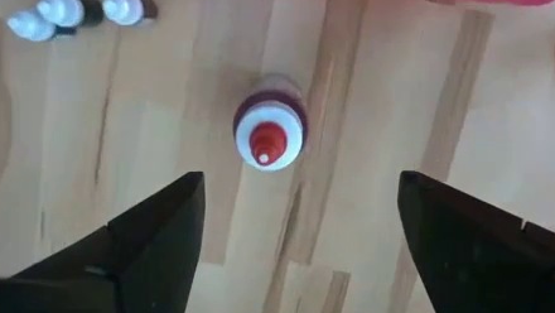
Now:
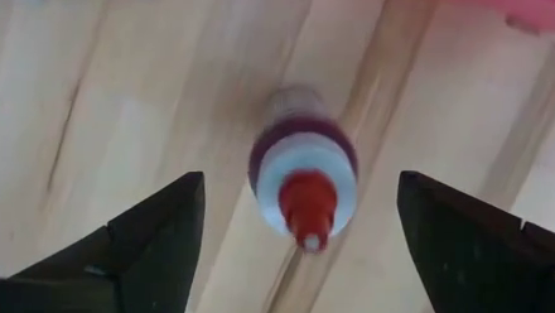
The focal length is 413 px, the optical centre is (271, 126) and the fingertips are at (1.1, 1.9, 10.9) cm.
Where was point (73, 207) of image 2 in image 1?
[116, 194]
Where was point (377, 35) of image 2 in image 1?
[327, 24]
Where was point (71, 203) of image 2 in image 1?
[114, 191]
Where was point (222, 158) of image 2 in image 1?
[225, 137]
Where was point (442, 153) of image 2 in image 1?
[394, 107]
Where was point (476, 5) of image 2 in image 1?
out of view
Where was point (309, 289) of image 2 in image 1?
[309, 233]
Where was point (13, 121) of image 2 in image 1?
[62, 134]
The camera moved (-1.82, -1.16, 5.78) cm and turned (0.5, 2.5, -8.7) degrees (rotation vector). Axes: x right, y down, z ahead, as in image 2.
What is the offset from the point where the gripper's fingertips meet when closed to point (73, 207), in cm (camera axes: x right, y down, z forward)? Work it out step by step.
In image 1: (116, 194)
Lens distortion: small
Without the rotation = (116, 194) rotated by (-0.5, -2.5, 8.7) degrees = (86, 173)
Shift in y = 173 - 207 = -34 px
Pixels from centre = 173 - 126 = 47 px
Depth = (focal length · move down - pixels from centre · move ahead) / shift = (413 · (-1.16) - 47 · 5.78) / (-34) = (-479.08 - 271.66) / (-34) = -750.74 / (-34) = 22.1 cm
Right of the camera = (x - centre x) · depth / focal length = (73 - 271) · 22.1 / 413 = -10.6 cm
Down from the camera = (y - centre y) · depth / focal length = (207 - 126) · 22.1 / 413 = 4.3 cm
Offset = (right, down, depth) - fingertips = (-10.6, 4.3, 22.1) - (1.1, 1.9, 10.9) = (-11.7, 2.4, 11.2) cm
Between the fingers? no
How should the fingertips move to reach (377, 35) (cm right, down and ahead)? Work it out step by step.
In image 1: (327, 24)
Lens distortion: small
Without the rotation = (327, 24) rotated by (-0.5, -2.5, 8.7) degrees = (323, 37)
Shift in x = 323 - 377 = -54 px
Pixels from centre = 323 - 271 = 52 px
Depth = (focal length · move right - pixels from centre · move ahead) / shift = (413 · (-1.82) - 52 · 5.78) / (-54) = (-751.66 - 300.56) / (-54) = -1052.22 / (-54) = 19.5 cm
Right of the camera = (x - centre x) · depth / focal length = (377 - 271) · 19.5 / 413 = 5.0 cm
Down from the camera = (y - centre y) · depth / focal length = (35 - 126) · 19.5 / 413 = -4.3 cm
Offset = (right, down, depth) - fingertips = (5.0, -4.3, 19.5) - (1.1, 1.9, 10.9) = (3.9, -6.2, 8.6) cm
Between the fingers? no
